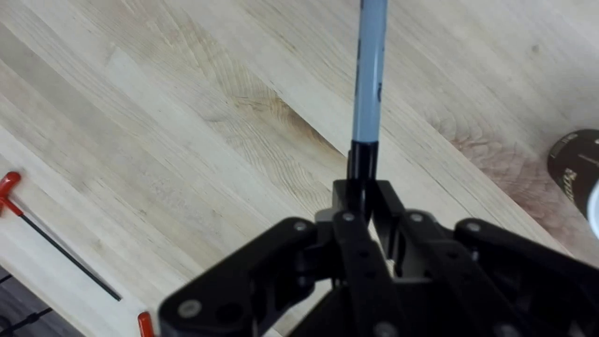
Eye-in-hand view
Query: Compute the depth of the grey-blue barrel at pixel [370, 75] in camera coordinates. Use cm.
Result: 14.9 cm
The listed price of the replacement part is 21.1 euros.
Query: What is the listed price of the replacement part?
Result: 21.1 euros
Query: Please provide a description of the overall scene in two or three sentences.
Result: A black gripper holds a slender, pen-like object above a light wooden surface with visible grain. Tools with coloured handles lie towards the left, and a round container with a dark side is partly visible at the right edge.
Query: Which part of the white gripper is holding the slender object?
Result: The gripper is black, not white; its fingertips hold it.
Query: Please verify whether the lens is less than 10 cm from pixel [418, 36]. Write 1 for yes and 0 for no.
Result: 0
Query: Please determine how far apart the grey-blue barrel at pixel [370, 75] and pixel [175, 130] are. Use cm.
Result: 33.2 cm
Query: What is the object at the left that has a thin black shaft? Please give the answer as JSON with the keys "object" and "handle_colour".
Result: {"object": "hex key or similar hand tool", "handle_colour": "red"}
